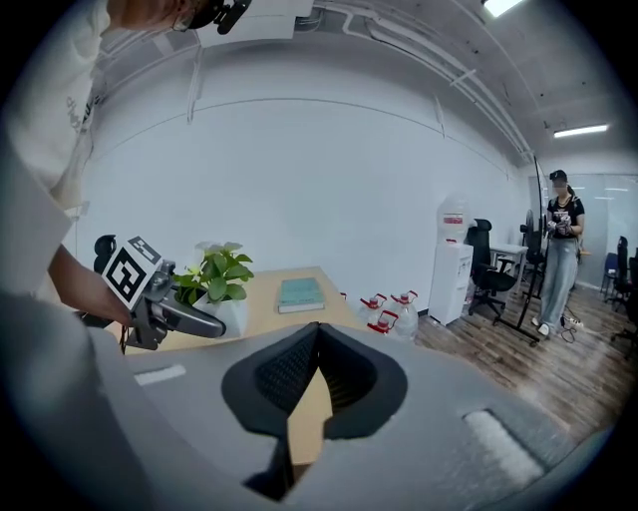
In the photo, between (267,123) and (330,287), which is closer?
(330,287)

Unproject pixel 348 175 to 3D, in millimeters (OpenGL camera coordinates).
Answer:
(223, 575, -1051)

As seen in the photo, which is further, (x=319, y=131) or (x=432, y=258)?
(x=432, y=258)

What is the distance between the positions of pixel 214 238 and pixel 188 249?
240mm

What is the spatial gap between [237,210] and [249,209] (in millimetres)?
85

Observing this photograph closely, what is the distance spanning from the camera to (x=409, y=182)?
45.53 inches

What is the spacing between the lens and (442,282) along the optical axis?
126.2cm

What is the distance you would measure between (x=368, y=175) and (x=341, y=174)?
225mm

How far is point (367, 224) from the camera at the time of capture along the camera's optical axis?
3.728 ft

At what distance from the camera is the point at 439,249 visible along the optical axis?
4.244 ft

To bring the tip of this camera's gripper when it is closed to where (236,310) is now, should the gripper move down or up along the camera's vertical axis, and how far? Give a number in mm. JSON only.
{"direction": "down", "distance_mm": 29}

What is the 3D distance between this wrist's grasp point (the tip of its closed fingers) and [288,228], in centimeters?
97.2

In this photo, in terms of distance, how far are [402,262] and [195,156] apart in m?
1.892

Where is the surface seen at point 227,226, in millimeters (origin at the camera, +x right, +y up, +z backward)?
(-630, 180, -952)

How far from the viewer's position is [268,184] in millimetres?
961

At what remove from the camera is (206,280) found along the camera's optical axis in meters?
0.181

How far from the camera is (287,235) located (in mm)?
1038

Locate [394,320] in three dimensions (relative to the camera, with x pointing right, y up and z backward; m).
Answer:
(0.444, -0.404, -0.791)

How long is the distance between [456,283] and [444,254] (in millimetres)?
311

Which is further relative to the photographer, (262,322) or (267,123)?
(267,123)

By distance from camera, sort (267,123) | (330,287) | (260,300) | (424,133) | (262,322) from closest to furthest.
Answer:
1. (262,322)
2. (260,300)
3. (330,287)
4. (267,123)
5. (424,133)

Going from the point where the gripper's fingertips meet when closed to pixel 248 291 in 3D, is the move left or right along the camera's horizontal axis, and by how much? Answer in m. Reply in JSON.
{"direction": "left", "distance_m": 0.328}

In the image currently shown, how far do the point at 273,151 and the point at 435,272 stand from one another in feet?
6.023

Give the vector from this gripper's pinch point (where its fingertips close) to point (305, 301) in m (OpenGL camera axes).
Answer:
(-0.039, -0.124, -0.414)

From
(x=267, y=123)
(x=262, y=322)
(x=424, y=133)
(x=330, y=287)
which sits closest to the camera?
(x=262, y=322)

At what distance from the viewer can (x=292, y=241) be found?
1.050 meters

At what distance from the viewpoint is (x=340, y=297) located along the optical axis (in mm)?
602
